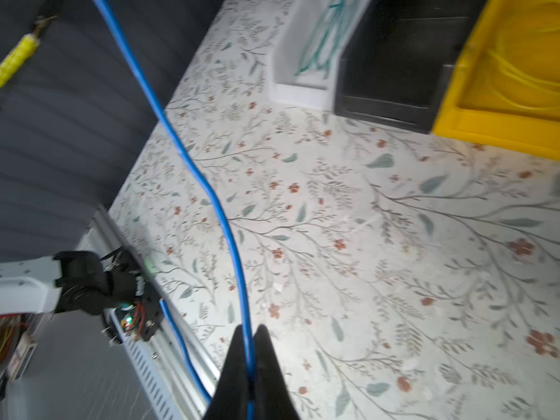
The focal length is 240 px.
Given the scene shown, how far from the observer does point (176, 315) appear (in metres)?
0.397

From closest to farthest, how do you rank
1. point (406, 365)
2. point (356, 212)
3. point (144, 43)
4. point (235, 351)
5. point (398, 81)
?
point (235, 351), point (406, 365), point (356, 212), point (398, 81), point (144, 43)

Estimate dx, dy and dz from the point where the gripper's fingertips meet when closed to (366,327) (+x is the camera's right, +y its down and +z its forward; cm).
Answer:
(10.8, 7.5, 18.7)

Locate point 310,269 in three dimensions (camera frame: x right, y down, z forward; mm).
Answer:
(38, 75, 324)

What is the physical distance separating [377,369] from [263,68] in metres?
0.494

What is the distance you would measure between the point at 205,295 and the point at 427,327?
0.302m

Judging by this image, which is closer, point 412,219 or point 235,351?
point 235,351

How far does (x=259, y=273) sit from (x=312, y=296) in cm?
8.5

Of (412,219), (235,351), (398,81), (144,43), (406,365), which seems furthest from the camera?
(144,43)

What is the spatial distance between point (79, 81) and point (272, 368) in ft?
2.244

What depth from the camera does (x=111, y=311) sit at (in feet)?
1.570

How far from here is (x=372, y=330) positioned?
27.9 cm

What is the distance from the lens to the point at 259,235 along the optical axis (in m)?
0.372

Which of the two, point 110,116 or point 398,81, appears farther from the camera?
point 110,116

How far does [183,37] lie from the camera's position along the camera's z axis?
0.610 meters

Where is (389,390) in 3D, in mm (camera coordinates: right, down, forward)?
(109, 172, 259)

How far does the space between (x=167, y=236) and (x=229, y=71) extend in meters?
0.368

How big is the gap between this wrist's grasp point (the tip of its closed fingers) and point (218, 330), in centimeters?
30.2

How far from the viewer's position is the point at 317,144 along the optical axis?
37.2cm

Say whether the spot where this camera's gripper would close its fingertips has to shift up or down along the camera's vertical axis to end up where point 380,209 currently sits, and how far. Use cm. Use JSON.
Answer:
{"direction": "up", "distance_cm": 4.9}

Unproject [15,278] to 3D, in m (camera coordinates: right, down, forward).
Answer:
(-0.351, 0.086, 0.274)

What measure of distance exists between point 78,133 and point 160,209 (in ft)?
0.925

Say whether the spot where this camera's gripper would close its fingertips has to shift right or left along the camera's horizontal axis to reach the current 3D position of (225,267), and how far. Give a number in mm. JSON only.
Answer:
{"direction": "left", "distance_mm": 80}

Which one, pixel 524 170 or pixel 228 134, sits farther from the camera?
pixel 228 134

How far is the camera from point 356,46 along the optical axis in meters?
0.304

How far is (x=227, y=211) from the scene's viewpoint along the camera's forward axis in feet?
1.351

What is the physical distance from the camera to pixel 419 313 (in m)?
0.267
